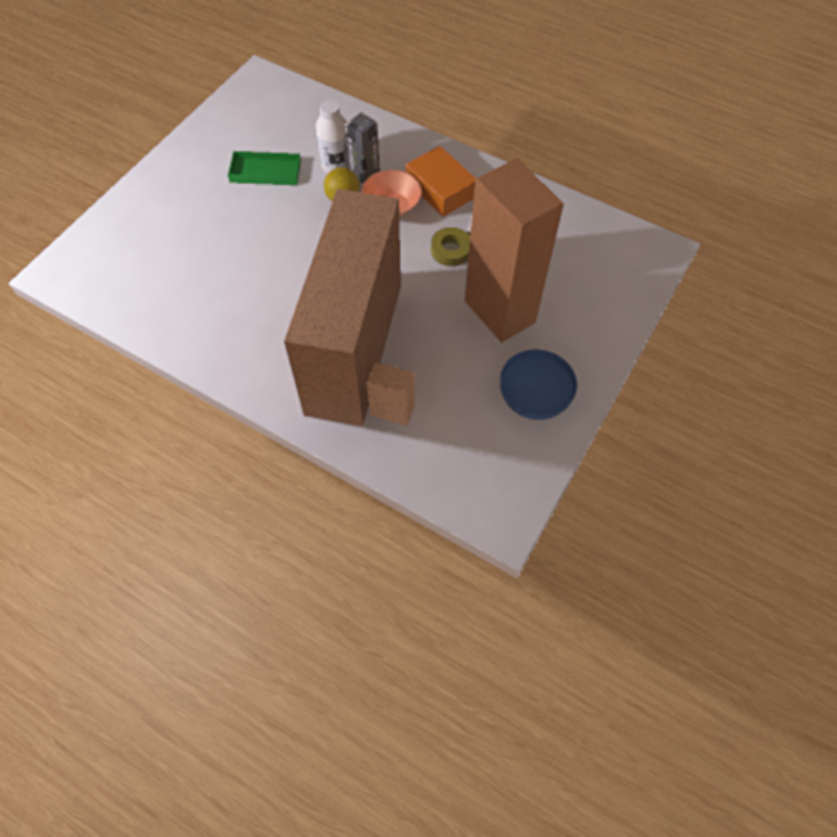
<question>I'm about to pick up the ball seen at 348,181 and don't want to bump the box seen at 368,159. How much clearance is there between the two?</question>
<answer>~0.017 m</answer>
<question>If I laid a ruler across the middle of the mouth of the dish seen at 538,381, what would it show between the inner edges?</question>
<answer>~0.104 m</answer>
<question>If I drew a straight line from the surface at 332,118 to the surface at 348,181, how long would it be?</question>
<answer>~0.096 m</answer>
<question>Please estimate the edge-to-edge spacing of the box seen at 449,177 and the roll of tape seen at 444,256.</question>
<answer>~0.038 m</answer>
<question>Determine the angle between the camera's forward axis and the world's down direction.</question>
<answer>~28°</answer>
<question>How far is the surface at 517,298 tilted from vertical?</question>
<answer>~0°</answer>
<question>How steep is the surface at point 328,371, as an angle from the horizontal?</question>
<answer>~90°</answer>
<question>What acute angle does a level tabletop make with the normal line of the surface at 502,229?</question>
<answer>~0°</answer>
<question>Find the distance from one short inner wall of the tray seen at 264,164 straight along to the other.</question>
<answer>~0.106 m</answer>
